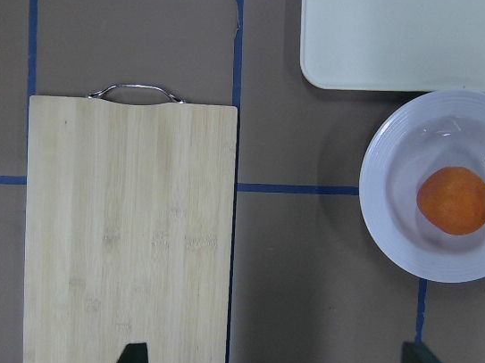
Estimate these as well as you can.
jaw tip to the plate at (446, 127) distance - 424 mm
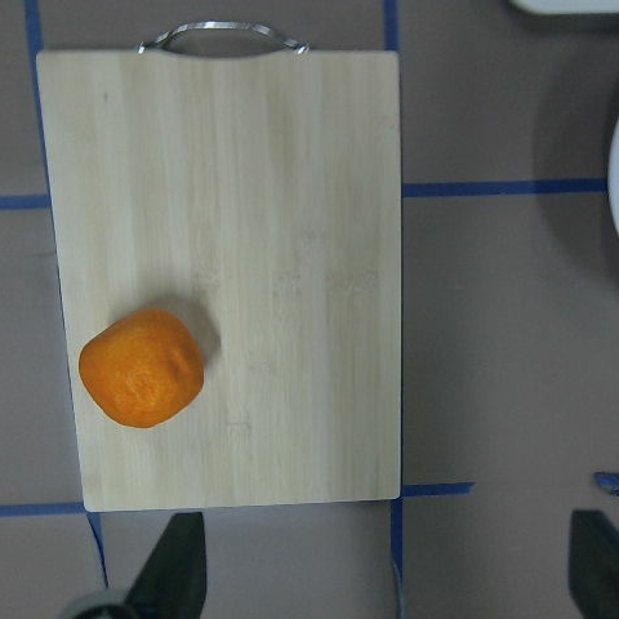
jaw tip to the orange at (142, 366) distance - 215 mm
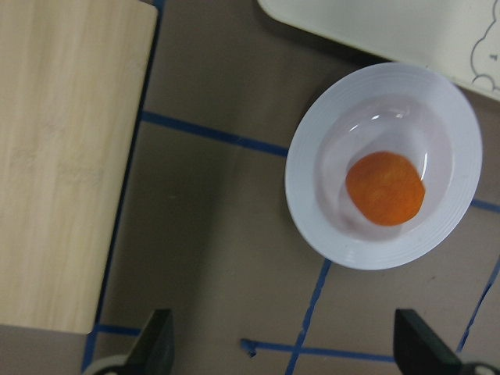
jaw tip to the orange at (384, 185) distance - 221 mm
